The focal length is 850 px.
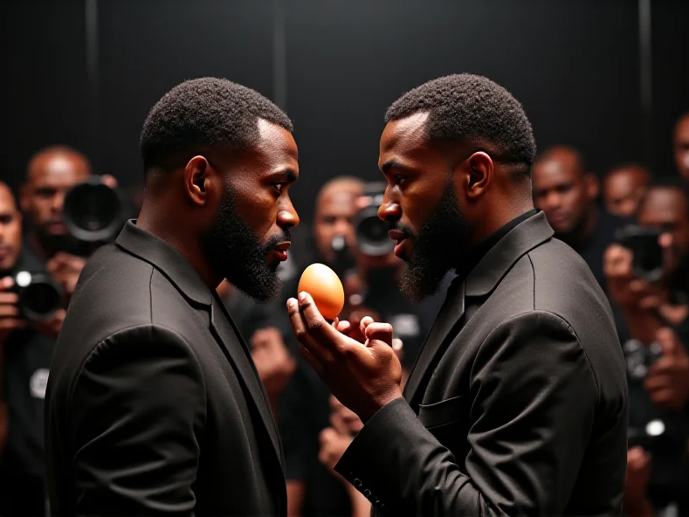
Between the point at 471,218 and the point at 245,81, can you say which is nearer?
the point at 471,218

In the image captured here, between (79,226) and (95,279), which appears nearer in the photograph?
(95,279)

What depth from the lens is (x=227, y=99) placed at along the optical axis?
4.77ft

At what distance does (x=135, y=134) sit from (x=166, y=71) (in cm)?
31

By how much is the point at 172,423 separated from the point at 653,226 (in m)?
3.10

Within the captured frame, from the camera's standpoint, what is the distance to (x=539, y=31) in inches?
151

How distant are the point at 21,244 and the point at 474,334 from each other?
105 inches

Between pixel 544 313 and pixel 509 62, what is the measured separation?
2741mm

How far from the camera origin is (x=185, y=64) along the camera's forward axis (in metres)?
3.76

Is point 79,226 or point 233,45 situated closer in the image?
point 79,226

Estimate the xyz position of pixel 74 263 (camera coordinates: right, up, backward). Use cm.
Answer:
(-104, -2, -328)

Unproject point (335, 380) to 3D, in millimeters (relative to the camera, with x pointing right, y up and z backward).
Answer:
(-14, -200, -1399)

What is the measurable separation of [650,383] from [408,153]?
8.14ft

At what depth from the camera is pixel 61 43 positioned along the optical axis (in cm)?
377

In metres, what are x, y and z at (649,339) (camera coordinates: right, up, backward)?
(1.34, -0.35, -3.72)

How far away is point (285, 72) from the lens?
3.86m

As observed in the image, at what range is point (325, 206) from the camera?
380 cm

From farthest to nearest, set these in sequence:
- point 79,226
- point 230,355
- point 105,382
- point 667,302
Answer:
point 667,302 > point 79,226 > point 230,355 > point 105,382

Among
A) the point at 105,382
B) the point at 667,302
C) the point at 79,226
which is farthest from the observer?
the point at 667,302

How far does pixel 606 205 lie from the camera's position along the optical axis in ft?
13.1

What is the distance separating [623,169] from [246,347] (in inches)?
116

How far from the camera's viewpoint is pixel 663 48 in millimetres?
3976

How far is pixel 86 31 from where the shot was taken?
3763 millimetres
